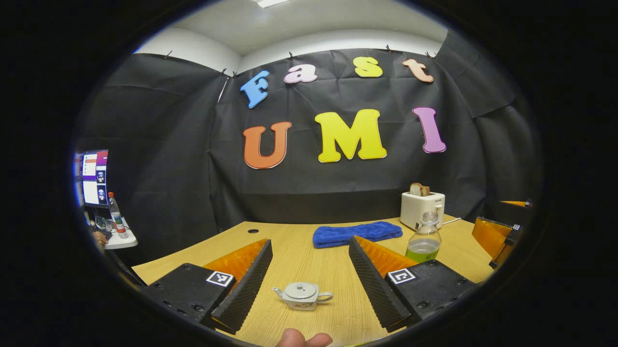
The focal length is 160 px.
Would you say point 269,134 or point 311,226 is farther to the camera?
point 269,134

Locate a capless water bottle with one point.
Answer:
(424, 239)

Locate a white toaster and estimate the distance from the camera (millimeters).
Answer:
(421, 208), 411 millimeters

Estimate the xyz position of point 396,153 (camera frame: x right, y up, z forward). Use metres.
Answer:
(0.406, 0.122, 0.617)

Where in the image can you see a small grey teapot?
(301, 295)

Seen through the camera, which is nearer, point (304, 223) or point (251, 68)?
point (304, 223)

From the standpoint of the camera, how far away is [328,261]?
36.6cm

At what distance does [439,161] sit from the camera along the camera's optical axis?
0.547 metres

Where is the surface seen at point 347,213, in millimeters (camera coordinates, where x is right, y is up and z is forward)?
(182, -194, 678)

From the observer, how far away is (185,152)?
68.1 cm

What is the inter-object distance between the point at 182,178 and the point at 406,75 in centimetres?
145.7

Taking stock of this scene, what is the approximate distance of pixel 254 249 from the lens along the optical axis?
120mm

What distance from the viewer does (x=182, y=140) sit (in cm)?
65.7

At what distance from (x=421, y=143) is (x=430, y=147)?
53mm

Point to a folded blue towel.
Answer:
(358, 233)

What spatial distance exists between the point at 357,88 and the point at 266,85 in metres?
0.577

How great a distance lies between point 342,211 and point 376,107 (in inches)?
23.98

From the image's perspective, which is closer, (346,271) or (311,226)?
(346,271)

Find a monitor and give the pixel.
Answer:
(93, 177)

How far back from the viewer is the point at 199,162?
76.9 cm

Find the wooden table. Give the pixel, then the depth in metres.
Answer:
(309, 262), 0.369 metres

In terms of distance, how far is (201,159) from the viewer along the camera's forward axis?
0.777 meters

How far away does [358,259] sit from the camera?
0.113m
